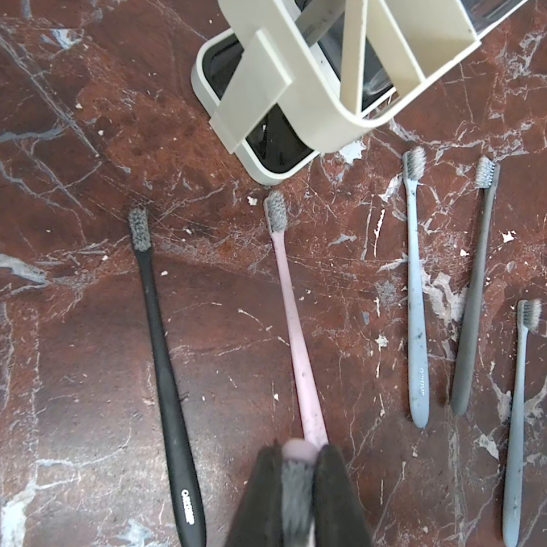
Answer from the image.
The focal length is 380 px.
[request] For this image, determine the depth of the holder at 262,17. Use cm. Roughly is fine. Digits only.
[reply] 13
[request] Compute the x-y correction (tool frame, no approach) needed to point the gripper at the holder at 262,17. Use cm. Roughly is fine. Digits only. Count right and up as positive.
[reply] -1, +10
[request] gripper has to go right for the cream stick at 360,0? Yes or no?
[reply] Yes
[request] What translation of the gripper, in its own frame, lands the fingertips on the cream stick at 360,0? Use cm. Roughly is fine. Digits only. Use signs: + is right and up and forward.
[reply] +2, +10, +9
